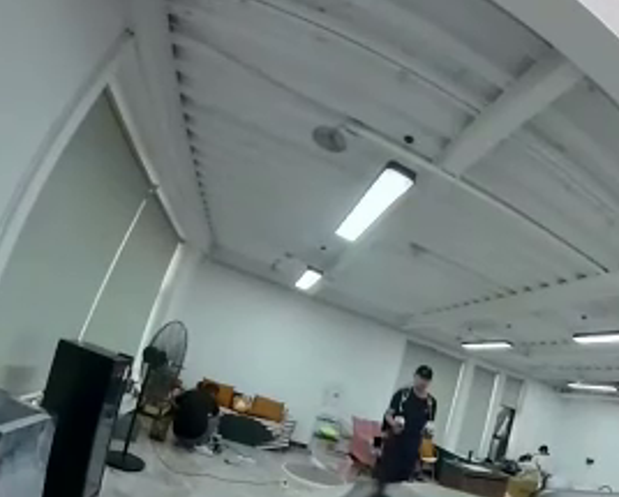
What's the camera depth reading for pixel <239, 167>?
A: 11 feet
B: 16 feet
A
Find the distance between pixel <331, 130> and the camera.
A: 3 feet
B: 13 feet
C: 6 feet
C
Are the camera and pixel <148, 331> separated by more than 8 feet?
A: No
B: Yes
B
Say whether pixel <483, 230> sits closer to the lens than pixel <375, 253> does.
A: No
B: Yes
B
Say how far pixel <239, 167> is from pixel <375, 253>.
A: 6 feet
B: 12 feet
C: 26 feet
A
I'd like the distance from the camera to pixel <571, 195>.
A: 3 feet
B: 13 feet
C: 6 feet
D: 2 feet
C
